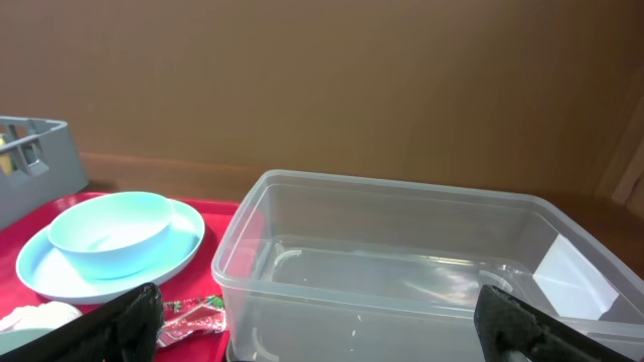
which is closer to the gripper's fingertips, the light blue plate @ (47, 275) or the red tray @ (193, 285)? give the object's name.
Answer: the red tray
For avoiding the pale blue bowl @ (108, 234), which lateral direction is correct for the gripper?
Answer: right
Suppose the gripper extends 180 millimetres forward. Do the fingertips end up beyond the point level with the pale blue bowl @ (108, 234)? (Y/N)
Answer: N
